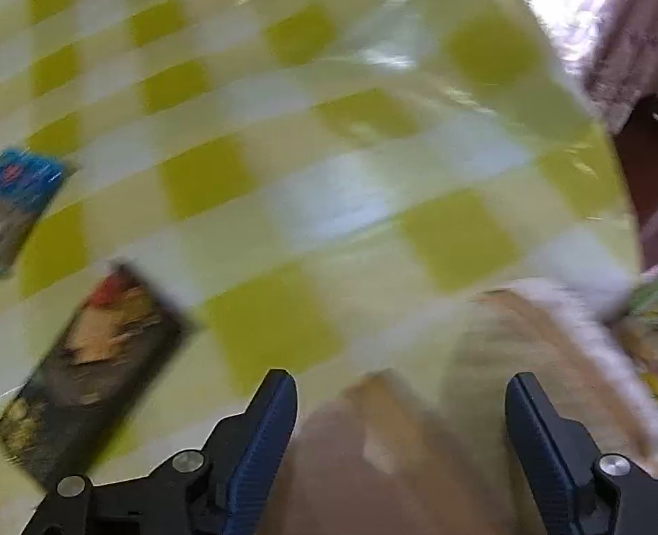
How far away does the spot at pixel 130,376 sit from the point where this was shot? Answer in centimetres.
Approx. 18.2 cm.

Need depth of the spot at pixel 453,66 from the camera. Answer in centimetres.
Approx. 27.0 cm.

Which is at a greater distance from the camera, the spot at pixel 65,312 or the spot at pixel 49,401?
The spot at pixel 65,312.

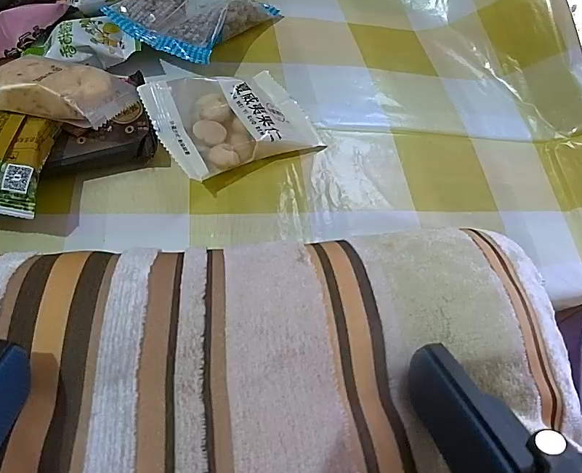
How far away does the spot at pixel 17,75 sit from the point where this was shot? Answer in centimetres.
Approx. 18.0 cm.

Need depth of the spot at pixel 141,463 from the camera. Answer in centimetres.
Approx. 9.2 cm.

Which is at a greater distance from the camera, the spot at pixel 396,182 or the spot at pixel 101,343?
The spot at pixel 396,182.

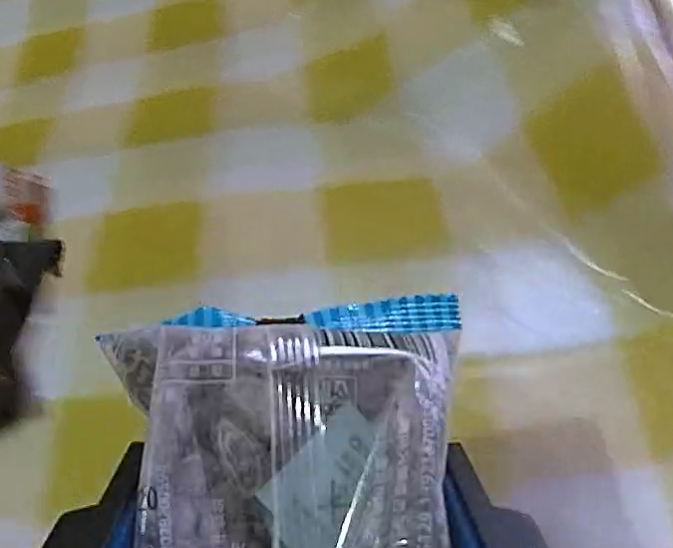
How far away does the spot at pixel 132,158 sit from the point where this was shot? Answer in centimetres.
Approx. 33.4 cm.

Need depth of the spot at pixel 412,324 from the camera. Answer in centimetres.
Approx. 12.3 cm.

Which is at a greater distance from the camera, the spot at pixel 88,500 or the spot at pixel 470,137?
The spot at pixel 470,137.

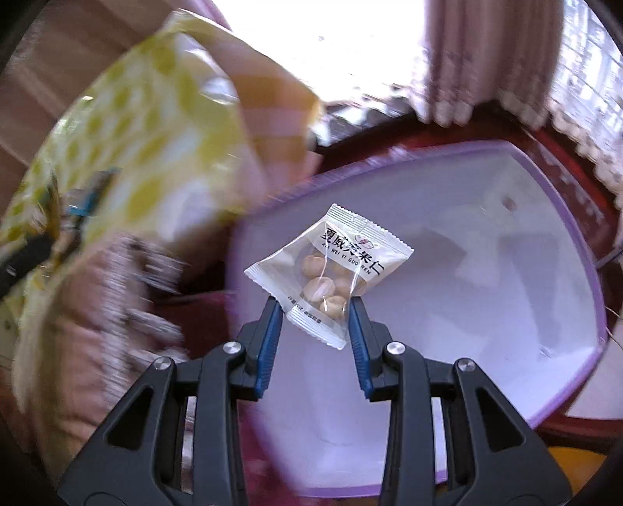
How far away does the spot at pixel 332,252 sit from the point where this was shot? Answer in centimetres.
Approx. 12.5 cm.

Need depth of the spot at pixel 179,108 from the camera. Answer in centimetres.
Approx. 26.9 cm.

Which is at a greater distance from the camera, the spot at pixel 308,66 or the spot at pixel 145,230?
The spot at pixel 308,66.

